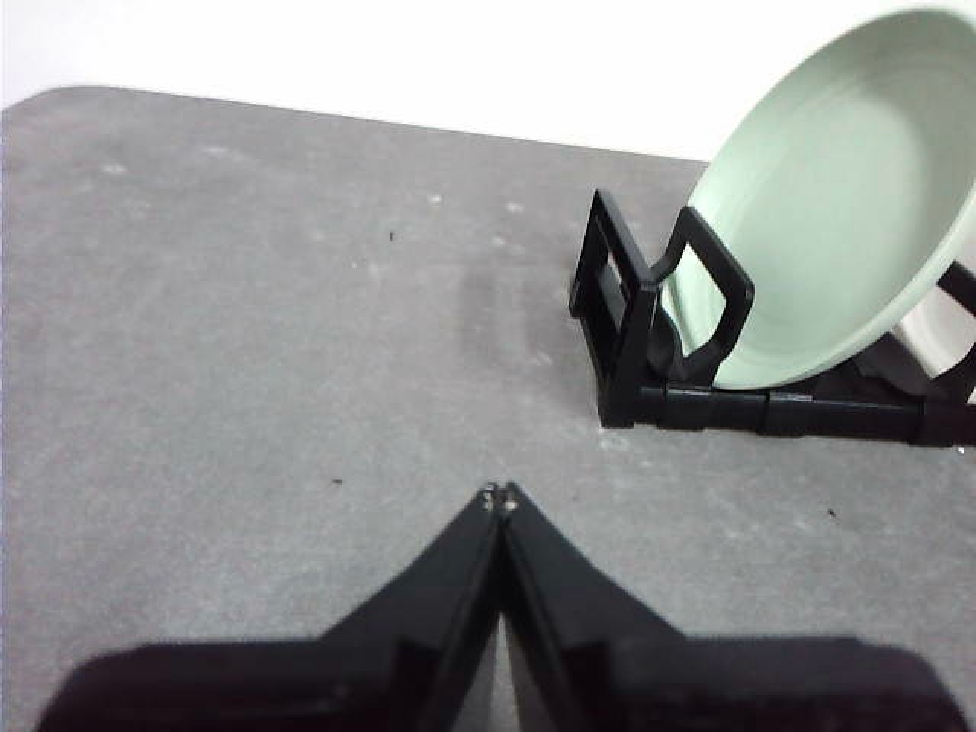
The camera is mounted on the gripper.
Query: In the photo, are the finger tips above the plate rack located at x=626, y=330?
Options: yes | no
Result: no
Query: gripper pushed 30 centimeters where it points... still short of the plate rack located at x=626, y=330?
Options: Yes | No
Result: No
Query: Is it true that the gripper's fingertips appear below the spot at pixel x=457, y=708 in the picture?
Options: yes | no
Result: no
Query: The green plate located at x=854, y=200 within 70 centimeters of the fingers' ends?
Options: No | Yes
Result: Yes
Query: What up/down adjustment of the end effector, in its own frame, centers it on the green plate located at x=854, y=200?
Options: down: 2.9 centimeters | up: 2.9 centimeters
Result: up: 2.9 centimeters
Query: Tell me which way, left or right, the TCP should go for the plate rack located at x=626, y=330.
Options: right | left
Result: right
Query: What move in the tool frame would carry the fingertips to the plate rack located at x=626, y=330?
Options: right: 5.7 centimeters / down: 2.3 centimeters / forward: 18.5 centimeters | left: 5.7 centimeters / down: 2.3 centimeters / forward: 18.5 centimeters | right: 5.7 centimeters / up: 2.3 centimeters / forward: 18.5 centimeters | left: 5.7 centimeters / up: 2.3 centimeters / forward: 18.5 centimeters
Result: right: 5.7 centimeters / down: 2.3 centimeters / forward: 18.5 centimeters
